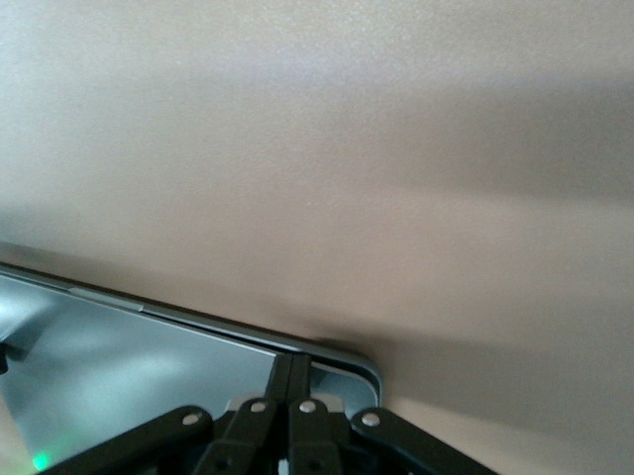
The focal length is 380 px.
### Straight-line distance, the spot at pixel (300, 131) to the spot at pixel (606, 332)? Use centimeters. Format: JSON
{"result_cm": 12.4}

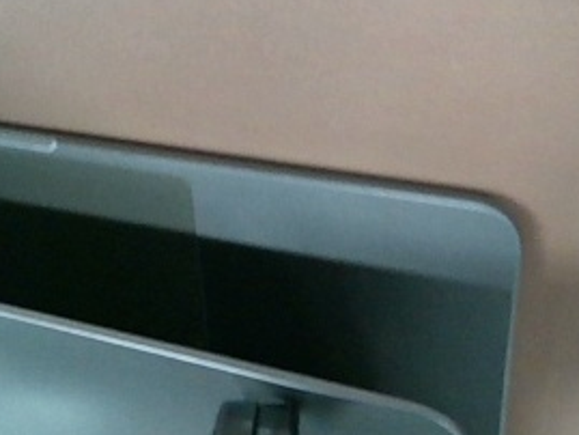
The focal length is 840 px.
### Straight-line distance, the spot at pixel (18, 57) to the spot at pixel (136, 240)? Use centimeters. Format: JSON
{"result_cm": 6.0}

